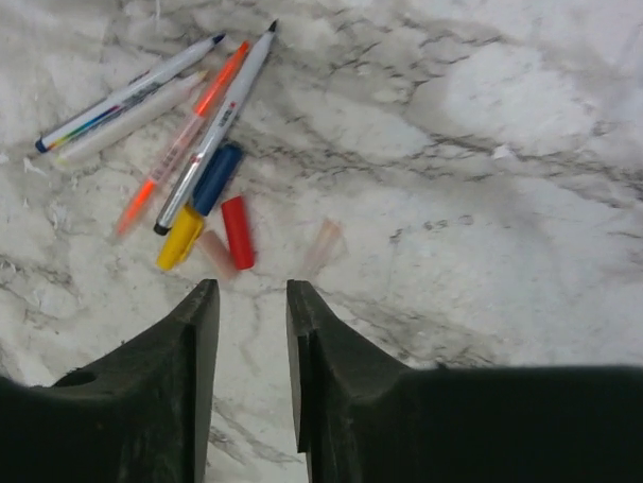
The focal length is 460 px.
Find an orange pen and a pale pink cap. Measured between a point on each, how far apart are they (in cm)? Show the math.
Orange pen: pixel (183, 143), depth ~ 25.4 cm
Pale pink cap: pixel (216, 256), depth ~ 26.7 cm
Gap in the image plane ~ 6.5 cm
Depth gap = 26.7 - 25.4 = 1.3 cm
Total distance = sqrt(gap in the image plane**2 + depth gap**2) = sqrt(6.5**2 + 1.3**2) = 6.6 cm
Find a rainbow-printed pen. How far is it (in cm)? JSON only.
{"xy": [131, 92], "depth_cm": 25.2}
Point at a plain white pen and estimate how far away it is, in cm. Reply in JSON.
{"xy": [123, 119], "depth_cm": 25.6}
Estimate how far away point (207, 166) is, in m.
0.258
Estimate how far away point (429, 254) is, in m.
0.245
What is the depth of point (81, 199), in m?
0.290
